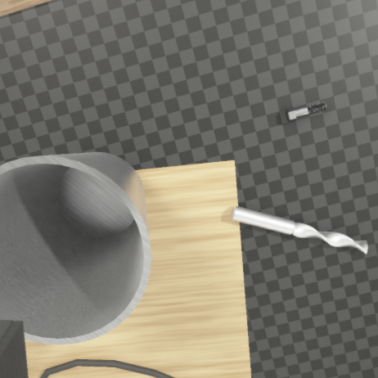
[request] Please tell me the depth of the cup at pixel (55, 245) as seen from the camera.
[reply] The z-distance from the camera to the cup at pixel (55, 245) is 24.0 centimetres.
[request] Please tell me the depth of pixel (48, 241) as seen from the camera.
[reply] The z-distance from the camera to pixel (48, 241) is 23.7 centimetres.
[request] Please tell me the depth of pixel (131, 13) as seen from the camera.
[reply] The z-distance from the camera to pixel (131, 13) is 24.1 centimetres.
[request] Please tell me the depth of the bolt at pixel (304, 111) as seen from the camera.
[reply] The z-distance from the camera to the bolt at pixel (304, 111) is 24.7 centimetres.
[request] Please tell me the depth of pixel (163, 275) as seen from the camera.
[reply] The z-distance from the camera to pixel (163, 275) is 27.7 centimetres.
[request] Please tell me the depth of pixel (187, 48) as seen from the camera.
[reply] The z-distance from the camera to pixel (187, 48) is 24.5 centimetres.
